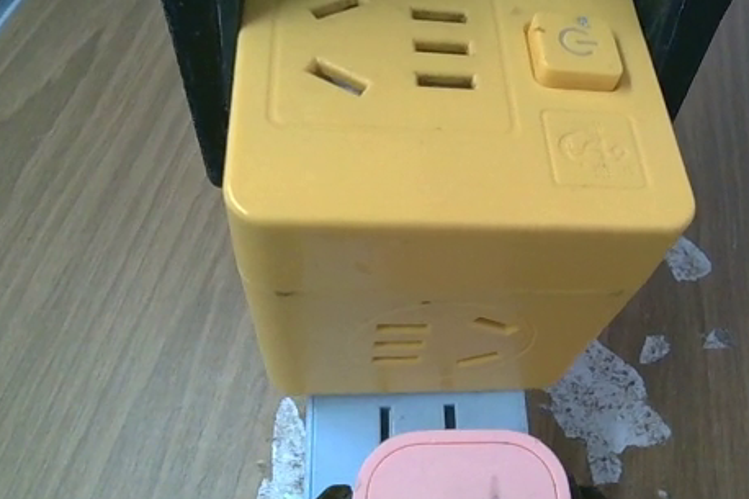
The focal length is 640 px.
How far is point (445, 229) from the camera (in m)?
0.075
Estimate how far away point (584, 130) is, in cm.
8.4
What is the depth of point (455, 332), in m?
0.099
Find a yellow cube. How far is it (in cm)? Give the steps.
Location: (458, 185)
Opposite edges: (228, 151), (677, 151)
Size in pixels = 677 − 228 = 449 px
Physical size ≈ 5.7 cm
Distance from the camera = focal length × physical size / size in pixels = 640 × 5.7 / 449 = 8.1 cm
